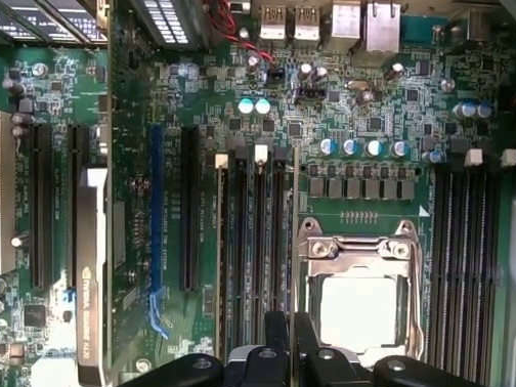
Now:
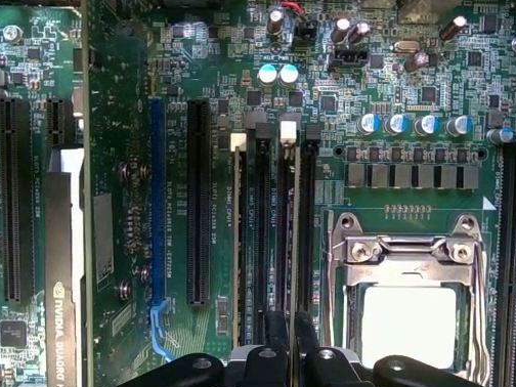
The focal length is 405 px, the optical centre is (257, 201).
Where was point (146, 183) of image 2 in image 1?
[148, 193]
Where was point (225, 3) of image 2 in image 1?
[213, 48]
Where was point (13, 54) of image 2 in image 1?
[39, 86]
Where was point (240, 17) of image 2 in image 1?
[224, 60]
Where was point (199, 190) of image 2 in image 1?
[190, 199]
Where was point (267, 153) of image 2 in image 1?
[245, 169]
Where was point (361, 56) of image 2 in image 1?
[321, 93]
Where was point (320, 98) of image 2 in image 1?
[289, 125]
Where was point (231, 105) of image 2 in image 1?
[217, 130]
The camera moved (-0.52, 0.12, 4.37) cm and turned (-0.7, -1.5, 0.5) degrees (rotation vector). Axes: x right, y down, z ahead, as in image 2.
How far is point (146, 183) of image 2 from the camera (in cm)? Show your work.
Match in image 1: (148, 193)
Lens distortion: small
Corrected for the turn = (148, 193) rotated by (0.7, 1.5, -0.5) degrees = (159, 189)
Parallax in x = 159 - 146 = 13 px
Pixels from centre = 159 - 257 = -98 px
Depth = (focal length * move right - pixels from centre * move ahead) / parallax = (405 * (-0.52) - (-98) * 4.37) / 13 = (-210.6 - (-428.26)) / 13 = 217.66 / 13 = 16.7 cm
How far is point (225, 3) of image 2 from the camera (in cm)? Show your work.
Match in image 1: (213, 48)
Lens distortion: small
Corrected for the turn = (213, 48) rotated by (0.7, 1.5, -0.5) degrees = (222, 43)
Parallax in y = 43 - 3 = 40 px
Pixels from centre = 43 - 201 = -158 px
Depth = (focal length * move down - pixels from centre * move ahead) / parallax = (405 * 0.12 - (-158) * 4.37) / 40 = (48.6 - (-690.46)) / 40 = 739.06 / 40 = 18.5 cm
